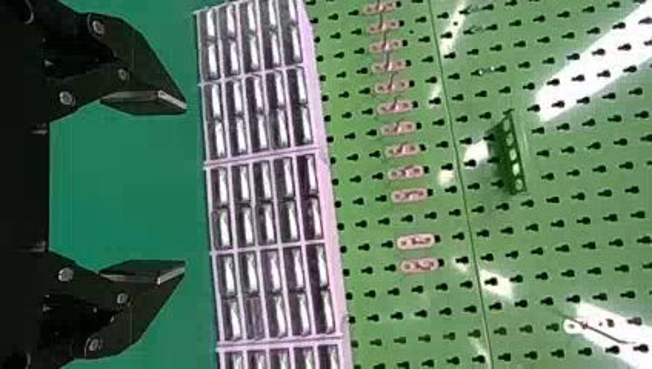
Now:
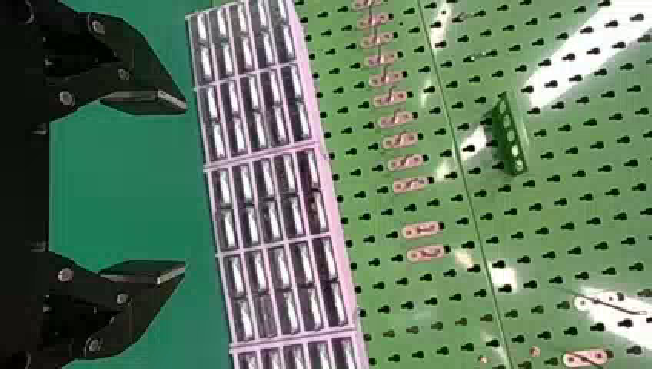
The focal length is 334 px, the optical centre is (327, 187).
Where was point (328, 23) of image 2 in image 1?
[338, 26]
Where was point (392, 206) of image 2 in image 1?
[390, 216]
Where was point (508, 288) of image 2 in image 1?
[498, 305]
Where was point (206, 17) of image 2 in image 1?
[216, 13]
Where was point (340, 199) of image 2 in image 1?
[338, 204]
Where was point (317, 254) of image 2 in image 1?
[310, 260]
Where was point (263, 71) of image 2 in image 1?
[269, 72]
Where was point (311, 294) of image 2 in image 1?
[301, 299]
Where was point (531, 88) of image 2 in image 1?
[537, 107]
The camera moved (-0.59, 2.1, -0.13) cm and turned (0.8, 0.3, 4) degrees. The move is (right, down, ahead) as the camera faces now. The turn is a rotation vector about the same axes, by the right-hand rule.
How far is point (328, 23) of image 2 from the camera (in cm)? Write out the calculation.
Match in image 1: (338, 26)
Lens distortion: small
Corrected for the turn = (338, 26) rotated by (-0.8, -0.3, -4) degrees = (325, 31)
Shift in y = 31 - 23 = 8 px, too small to triangulate
Depth by eye: about 80.2 cm
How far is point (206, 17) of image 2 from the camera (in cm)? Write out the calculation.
Match in image 1: (216, 13)
Lens distortion: small
Corrected for the turn = (216, 13) rotated by (-0.8, -0.3, -4) degrees = (203, 27)
Shift in y = 27 - 17 = 10 px
Pixels from centre = 27 - 187 = -160 px
Depth = (focal length * move down - pixels from centre * move ahead) / shift = (334 * 2.1 - (-160) * (-0.13)) / 10 = (701.4 - 20.8) / 10 = 680.6 / 10 = 68.1 cm
